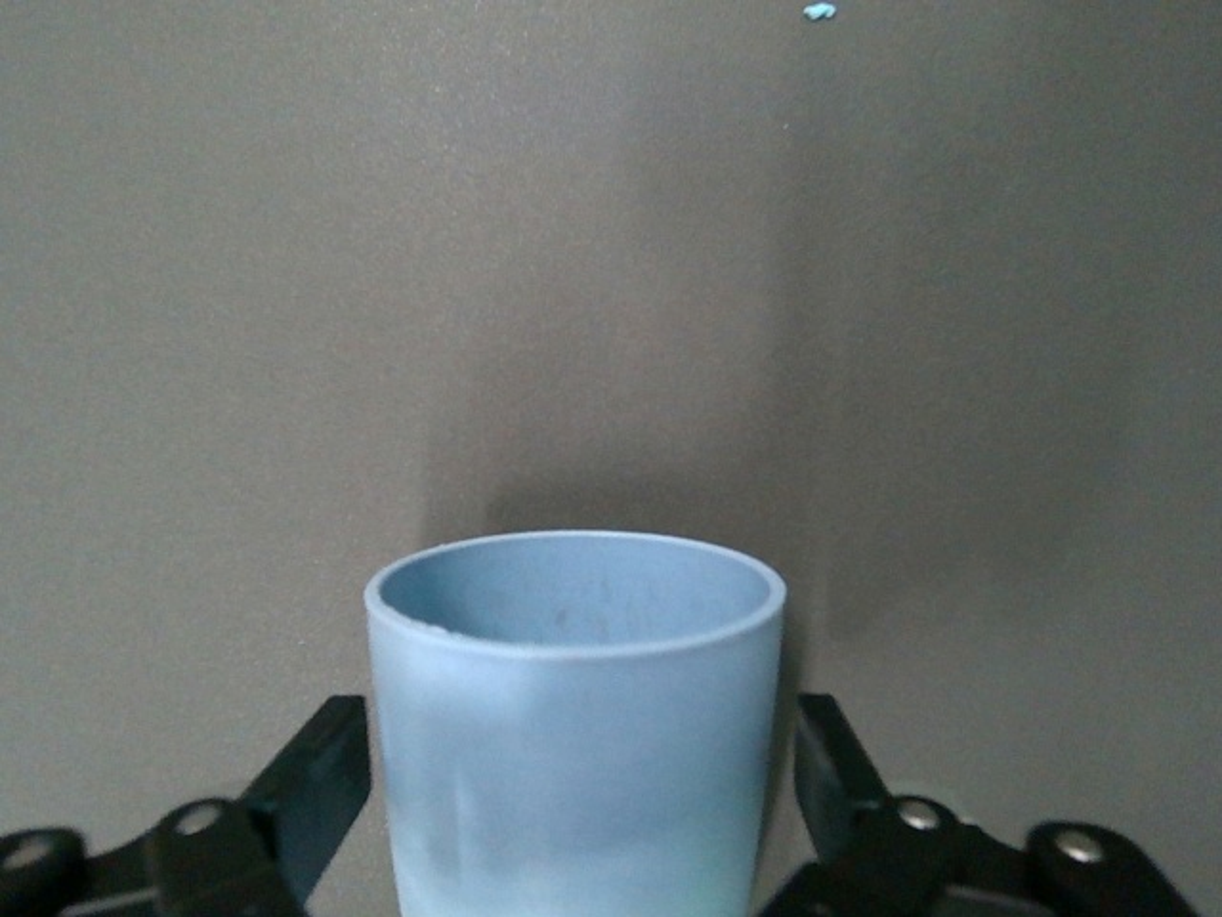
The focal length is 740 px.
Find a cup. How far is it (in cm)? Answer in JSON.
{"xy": [575, 682], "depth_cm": 11.6}
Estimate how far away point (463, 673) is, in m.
0.118
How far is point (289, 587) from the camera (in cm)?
18.4
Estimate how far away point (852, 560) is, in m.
0.180
